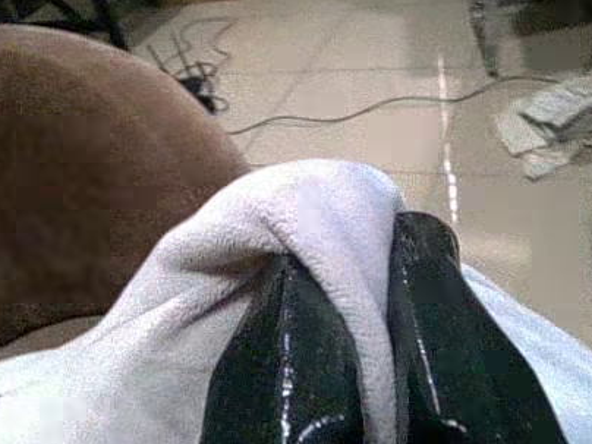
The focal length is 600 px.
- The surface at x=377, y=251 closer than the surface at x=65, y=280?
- yes
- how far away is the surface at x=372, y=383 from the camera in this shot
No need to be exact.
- 3 in
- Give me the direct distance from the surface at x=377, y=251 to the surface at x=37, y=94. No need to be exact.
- 22 in
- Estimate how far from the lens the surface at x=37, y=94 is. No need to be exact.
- 22 in
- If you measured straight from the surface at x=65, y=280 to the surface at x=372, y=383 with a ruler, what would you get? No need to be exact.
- 25 in
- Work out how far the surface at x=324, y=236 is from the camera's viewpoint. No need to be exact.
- 3 in
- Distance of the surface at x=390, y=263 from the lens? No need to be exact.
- 3 in
